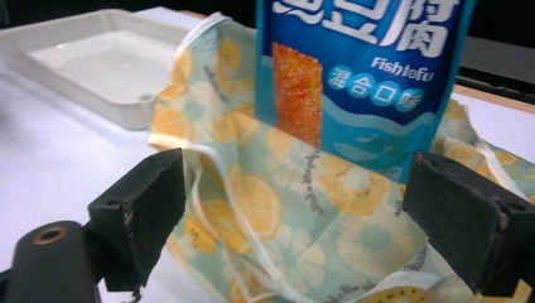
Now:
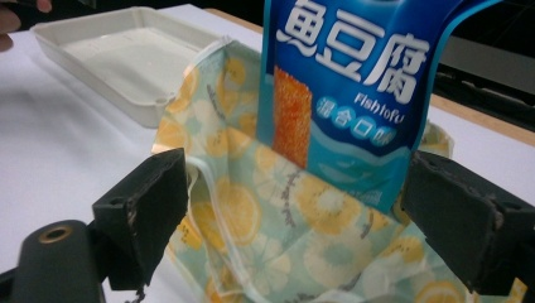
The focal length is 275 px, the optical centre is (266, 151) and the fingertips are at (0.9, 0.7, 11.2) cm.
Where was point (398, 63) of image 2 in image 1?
[420, 15]
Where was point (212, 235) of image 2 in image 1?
[227, 235]
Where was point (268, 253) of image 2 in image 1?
[296, 245]
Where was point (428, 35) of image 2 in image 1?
out of view
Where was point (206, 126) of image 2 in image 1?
[209, 110]
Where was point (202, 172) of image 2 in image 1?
[212, 160]
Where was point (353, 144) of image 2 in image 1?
[374, 114]
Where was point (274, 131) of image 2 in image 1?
[277, 116]
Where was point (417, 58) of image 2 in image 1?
[446, 3]
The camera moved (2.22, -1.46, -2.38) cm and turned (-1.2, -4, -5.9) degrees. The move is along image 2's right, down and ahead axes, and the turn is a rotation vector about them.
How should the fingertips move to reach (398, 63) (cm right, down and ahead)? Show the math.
In image 1: (420, 15)
Lens distortion: small
Corrected for the turn = (420, 15) rotated by (1.2, 4, 5.9) degrees = (463, 20)
Disparity in x = 463 - 398 = 65 px
Pixels from centre = 463 - 266 = 197 px
Depth = (focal length * move right - pixels from centre * move ahead) / disparity = (275 * 2.22 - 197 * (-2.38)) / 65 = (610.5 - (-468.86)) / 65 = 1079.36 / 65 = 16.6 cm
Right of the camera = (x - centre x) * depth / focal length = (398 - 266) * 16.6 / 275 = 8.0 cm
Down from the camera = (y - centre y) * depth / focal length = (63 - 151) * 16.6 / 275 = -5.3 cm
From the fingertips = (right, down, depth) - fingertips = (8.0, -5.3, 16.6) - (0.9, 0.7, 11.2) = (7.1, -6.0, 5.4) cm
Between the fingers? no
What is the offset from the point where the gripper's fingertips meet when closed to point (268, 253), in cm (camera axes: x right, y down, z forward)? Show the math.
In image 1: (296, 245)
Lens distortion: small
Corrected for the turn = (296, 245) rotated by (1.2, 4, 5.9) degrees = (306, 243)
Disparity in x = 306 - 268 = 38 px
Pixels from centre = 306 - 266 = 40 px
Depth = (focal length * move right - pixels from centre * move ahead) / disparity = (275 * 2.22 - 40 * (-2.38)) / 38 = (610.5 - (-95.2)) / 38 = 705.7 / 38 = 18.6 cm
Right of the camera = (x - centre x) * depth / focal length = (268 - 266) * 18.6 / 275 = 0.1 cm
Down from the camera = (y - centre y) * depth / focal length = (253 - 151) * 18.6 / 275 = 6.9 cm
From the fingertips = (right, down, depth) - fingertips = (0.1, 6.9, 18.6) - (0.9, 0.7, 11.2) = (-0.8, 6.2, 7.4) cm
Between the fingers? no
